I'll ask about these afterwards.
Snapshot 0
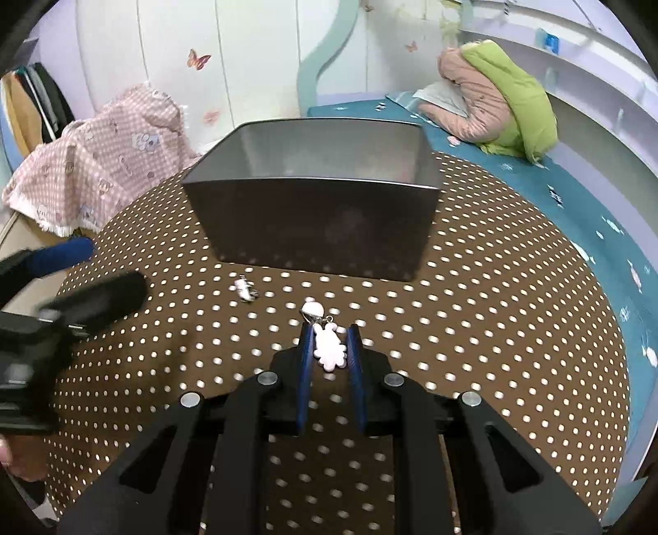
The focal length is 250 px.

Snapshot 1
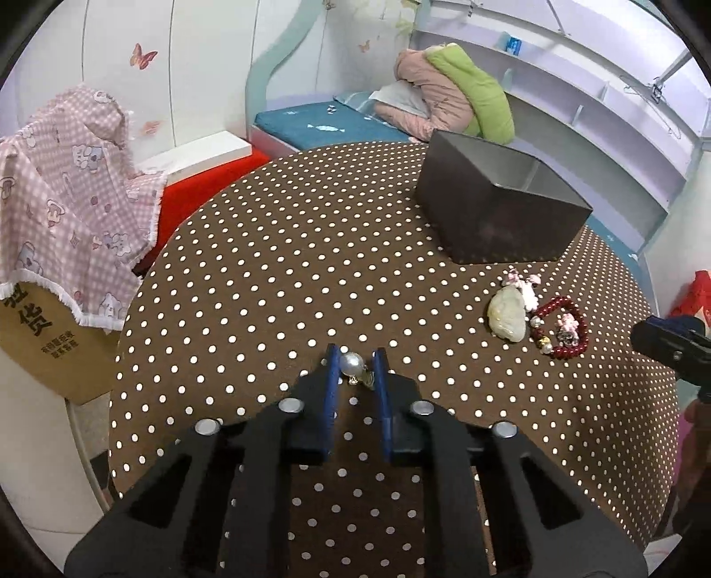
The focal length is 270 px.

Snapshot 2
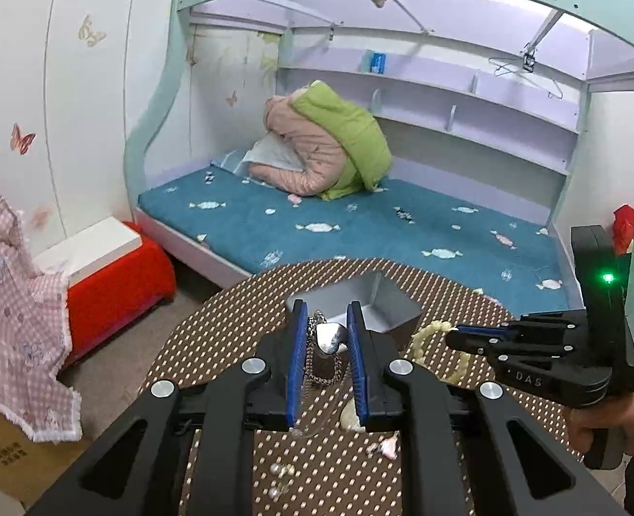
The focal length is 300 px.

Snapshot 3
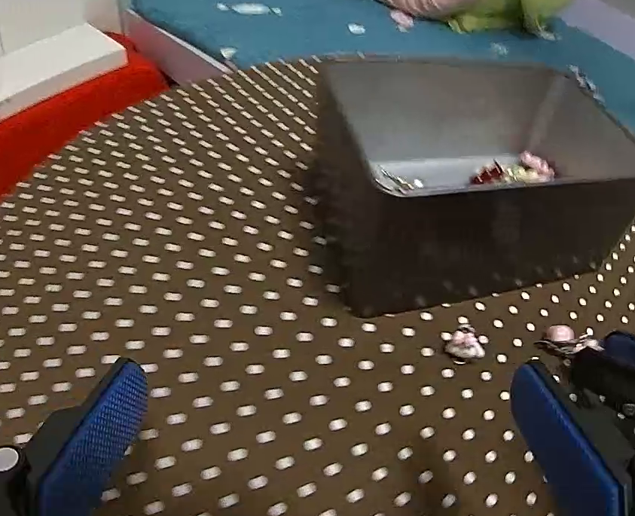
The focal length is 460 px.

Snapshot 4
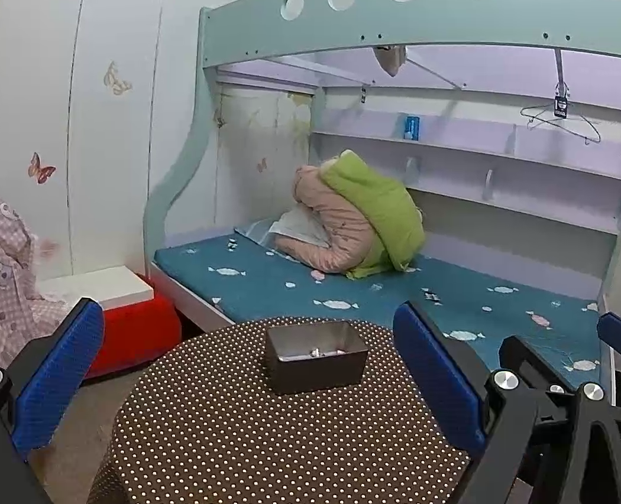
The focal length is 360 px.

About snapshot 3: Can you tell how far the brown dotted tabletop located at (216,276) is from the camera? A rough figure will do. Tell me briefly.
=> It's roughly 8 inches from the lens.
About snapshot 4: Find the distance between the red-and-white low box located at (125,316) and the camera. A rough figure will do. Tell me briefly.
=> That's 51 inches.
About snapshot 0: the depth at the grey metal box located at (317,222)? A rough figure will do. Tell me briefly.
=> Looks like 5 inches.
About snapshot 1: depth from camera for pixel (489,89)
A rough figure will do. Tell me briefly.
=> Somewhere near 37 inches.
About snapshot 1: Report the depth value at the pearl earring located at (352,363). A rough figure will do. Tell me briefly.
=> Its depth is about 5 inches.
